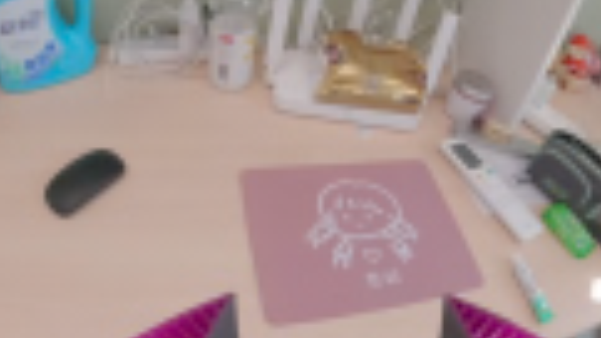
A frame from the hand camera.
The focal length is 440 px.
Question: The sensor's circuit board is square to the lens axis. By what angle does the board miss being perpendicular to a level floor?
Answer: 46 degrees

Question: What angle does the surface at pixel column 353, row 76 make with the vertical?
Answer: 43 degrees

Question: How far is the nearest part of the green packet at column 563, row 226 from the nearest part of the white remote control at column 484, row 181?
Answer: 15 millimeters

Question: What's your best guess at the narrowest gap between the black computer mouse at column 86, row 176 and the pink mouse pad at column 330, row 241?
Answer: 151 millimeters

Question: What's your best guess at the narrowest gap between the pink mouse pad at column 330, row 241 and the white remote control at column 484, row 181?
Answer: 39 millimeters

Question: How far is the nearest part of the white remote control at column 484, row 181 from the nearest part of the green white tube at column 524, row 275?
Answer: 41 millimeters

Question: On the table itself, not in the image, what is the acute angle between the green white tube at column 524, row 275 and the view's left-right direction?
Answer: 75 degrees

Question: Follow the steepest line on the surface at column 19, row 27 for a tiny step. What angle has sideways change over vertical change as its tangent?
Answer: 4 degrees

